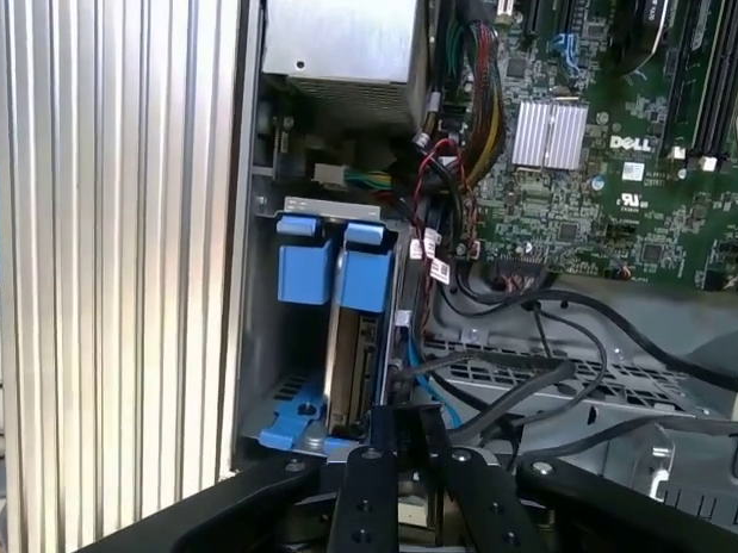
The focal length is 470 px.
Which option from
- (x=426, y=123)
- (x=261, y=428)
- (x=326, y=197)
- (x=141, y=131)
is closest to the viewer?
(x=261, y=428)

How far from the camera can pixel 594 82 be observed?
0.31m

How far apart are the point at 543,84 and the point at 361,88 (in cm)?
17.1

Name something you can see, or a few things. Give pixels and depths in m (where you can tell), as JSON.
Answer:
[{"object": "disk", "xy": [348, 353], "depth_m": 0.224}, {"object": "thin blue wire", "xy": [427, 383]}]

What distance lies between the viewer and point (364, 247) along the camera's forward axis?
0.21 m

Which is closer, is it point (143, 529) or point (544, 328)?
point (143, 529)

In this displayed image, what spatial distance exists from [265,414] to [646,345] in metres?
0.26

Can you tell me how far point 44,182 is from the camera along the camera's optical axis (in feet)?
1.28

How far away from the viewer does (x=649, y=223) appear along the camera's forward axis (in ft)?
1.06

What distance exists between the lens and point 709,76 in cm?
28.3

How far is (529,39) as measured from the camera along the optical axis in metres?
0.31

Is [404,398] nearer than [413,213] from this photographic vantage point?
Yes

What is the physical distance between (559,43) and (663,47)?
67 millimetres

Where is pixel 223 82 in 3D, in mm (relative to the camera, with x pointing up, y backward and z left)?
(151, -367, 113)

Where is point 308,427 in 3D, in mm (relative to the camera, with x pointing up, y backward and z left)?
(-79, -247, 32)

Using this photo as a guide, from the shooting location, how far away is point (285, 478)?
0.10 meters

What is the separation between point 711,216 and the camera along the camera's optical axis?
317 millimetres

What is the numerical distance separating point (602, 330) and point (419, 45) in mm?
248
